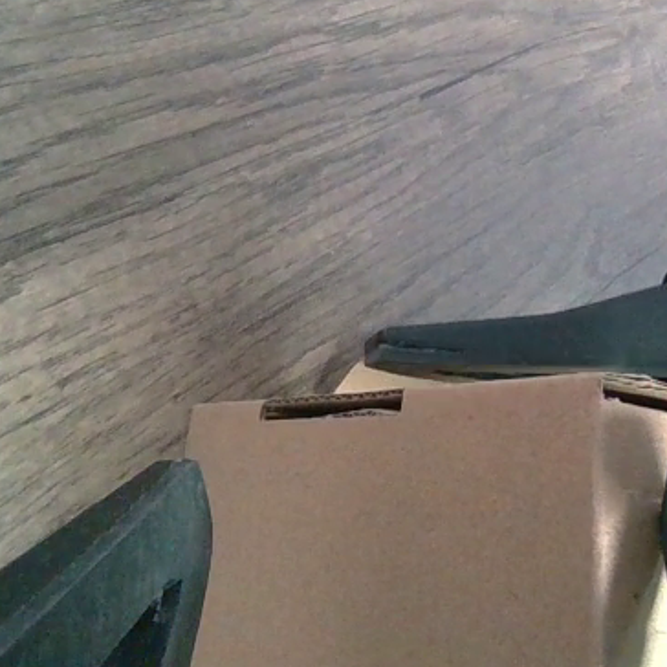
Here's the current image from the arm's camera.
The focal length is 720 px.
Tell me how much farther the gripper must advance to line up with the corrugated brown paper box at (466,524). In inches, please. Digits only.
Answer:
0.5
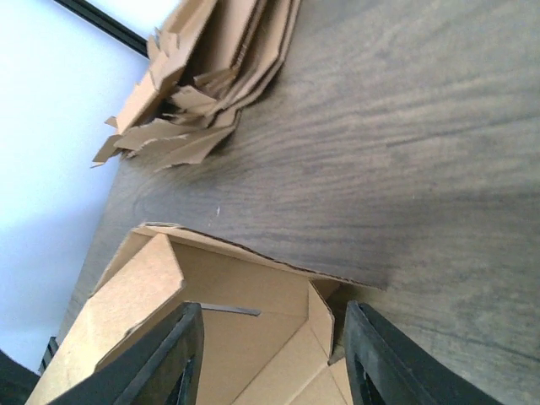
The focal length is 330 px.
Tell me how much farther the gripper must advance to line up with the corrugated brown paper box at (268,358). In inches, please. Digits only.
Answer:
3.1
